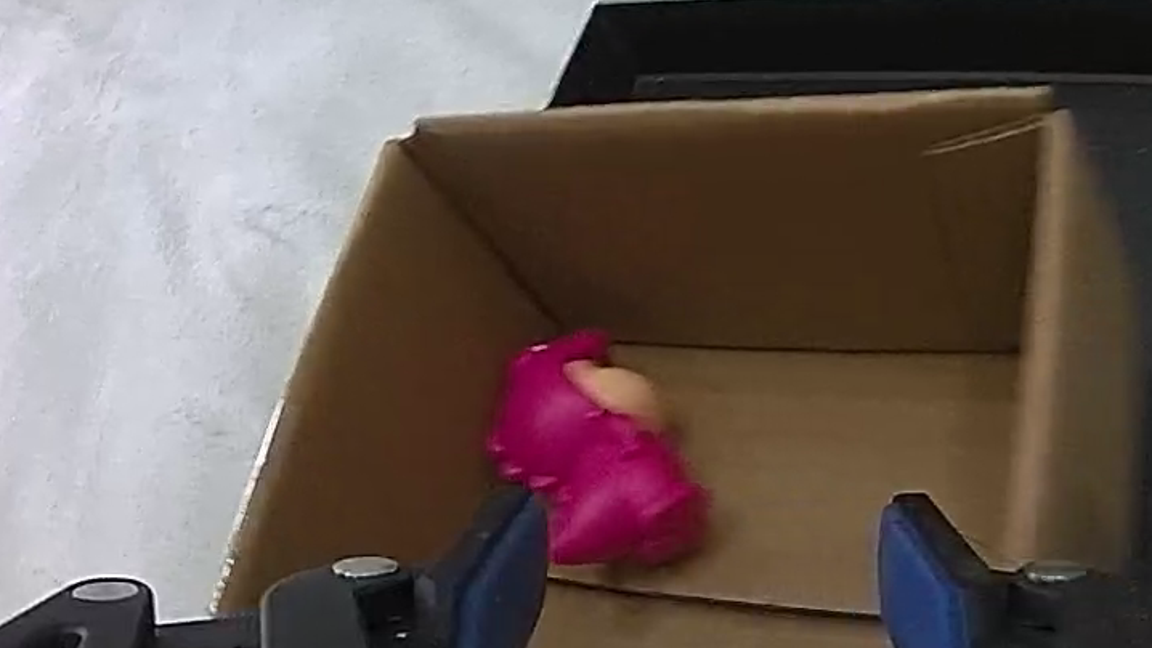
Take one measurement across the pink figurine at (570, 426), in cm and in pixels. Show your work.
True size ≈ 5.7 cm
Edges: (528, 349), (649, 570)
Size in the image = √((649 - 528)² + (570 - 349)²) = 252 px
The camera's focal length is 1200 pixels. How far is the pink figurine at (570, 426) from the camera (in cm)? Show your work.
Depth = focal length × true size / size in the image = 1200 × 5.7 / 252 = 27.1 cm
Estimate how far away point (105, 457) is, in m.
0.35
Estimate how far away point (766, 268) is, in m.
0.26
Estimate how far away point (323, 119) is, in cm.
40.9
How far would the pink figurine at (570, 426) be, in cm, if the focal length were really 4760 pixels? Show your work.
Depth = focal length × true size / size in the image = 4760 × 5.7 / 252 = 107.7 cm
